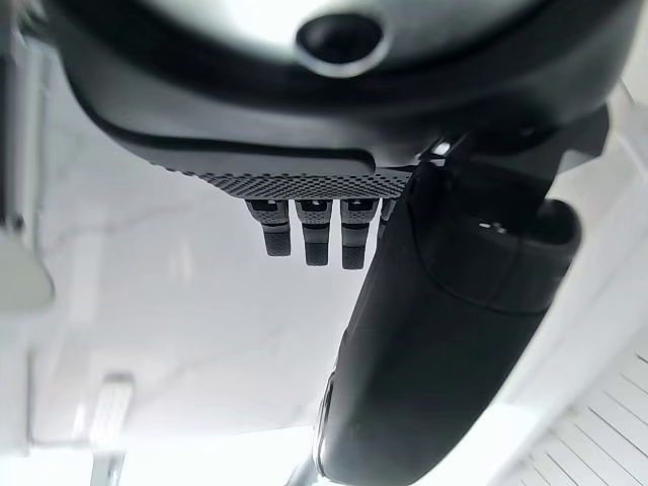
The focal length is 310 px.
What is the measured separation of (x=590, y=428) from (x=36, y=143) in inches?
90.75

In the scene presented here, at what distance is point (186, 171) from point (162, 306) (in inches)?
31.29

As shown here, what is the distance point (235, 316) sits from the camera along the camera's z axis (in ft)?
2.838

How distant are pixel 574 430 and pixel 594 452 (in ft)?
0.373

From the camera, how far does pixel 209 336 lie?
85.6cm

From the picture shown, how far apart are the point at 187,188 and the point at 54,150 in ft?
0.701

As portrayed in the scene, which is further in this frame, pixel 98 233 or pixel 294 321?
pixel 294 321

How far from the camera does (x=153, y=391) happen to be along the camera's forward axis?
2.822ft

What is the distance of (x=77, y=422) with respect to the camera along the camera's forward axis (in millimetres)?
800

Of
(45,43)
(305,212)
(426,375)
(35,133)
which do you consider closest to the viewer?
(426,375)

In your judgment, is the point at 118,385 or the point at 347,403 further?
the point at 118,385

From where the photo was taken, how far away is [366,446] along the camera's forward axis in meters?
0.082

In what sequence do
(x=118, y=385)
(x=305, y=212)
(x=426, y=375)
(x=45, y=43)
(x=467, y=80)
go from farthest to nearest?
(x=118, y=385)
(x=45, y=43)
(x=305, y=212)
(x=426, y=375)
(x=467, y=80)

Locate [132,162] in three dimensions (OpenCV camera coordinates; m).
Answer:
(-0.390, -0.176, 0.576)

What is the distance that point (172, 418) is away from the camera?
94.6 centimetres

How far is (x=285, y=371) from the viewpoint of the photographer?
1.085 meters

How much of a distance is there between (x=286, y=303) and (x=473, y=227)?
0.906m

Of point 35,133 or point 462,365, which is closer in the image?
point 462,365

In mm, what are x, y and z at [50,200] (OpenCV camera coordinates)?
(-520, -99, 546)

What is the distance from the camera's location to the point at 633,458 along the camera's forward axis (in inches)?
54.44

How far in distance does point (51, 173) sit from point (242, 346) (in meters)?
0.620

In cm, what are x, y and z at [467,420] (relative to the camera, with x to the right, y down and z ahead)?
(3.0, 3.9, 7.3)

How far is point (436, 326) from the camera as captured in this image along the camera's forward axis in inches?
2.57
